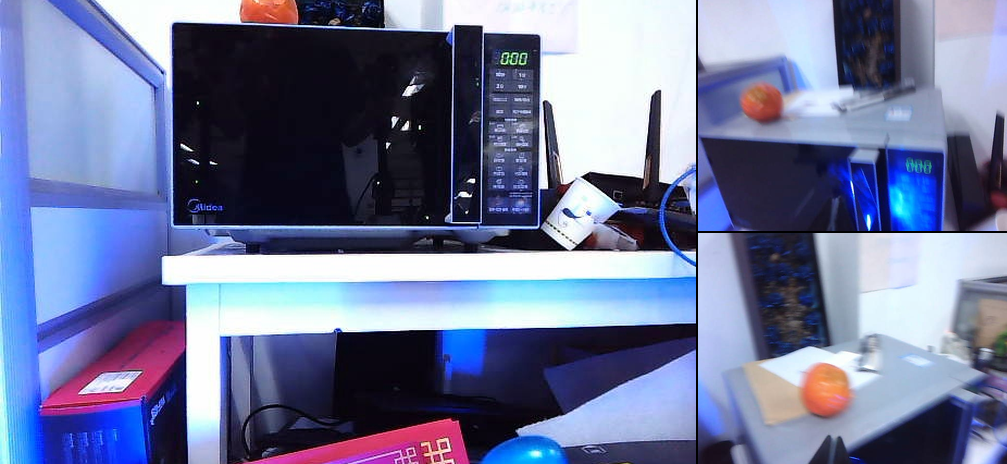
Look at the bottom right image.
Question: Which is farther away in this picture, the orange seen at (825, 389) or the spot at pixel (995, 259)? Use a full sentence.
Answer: Of the two, the orange seen at (825, 389) and the spot at pixel (995, 259), the farther is the spot at pixel (995, 259).

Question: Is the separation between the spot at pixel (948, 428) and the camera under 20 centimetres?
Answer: No

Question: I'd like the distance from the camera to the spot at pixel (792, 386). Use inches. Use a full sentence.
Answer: The range from the camera to the spot at pixel (792, 386) is 16.7 inches.

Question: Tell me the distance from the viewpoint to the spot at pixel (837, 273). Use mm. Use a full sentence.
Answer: The camera sees the spot at pixel (837, 273) at a depth of 828 millimetres.

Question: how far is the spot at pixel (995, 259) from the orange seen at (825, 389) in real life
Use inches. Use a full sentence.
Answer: The distance from the orange seen at (825, 389) to the spot at pixel (995, 259) is 61.8 inches.

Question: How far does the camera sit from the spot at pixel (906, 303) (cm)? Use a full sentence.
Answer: Measured from the camera, the spot at pixel (906, 303) is 91.7 centimetres away.

